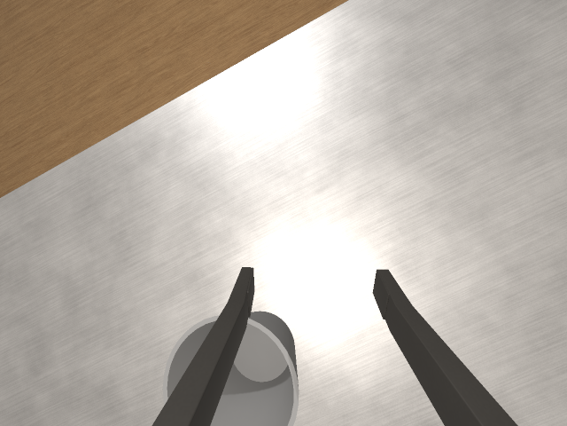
From the camera's viewpoint, is pixel (239,52) closer in than pixel (360,295)? -> no
The cup at (250,374) or pixel (206,60), which one's closer? -> cup at (250,374)
Which one is farther, camera-wise: pixel (484,183) or pixel (260,104)? -> pixel (260,104)
Quick one: depth of pixel (507,11)? Use millimeters. -> 256
Give me the depth of pixel (27,422). Use millimeters. -> 277
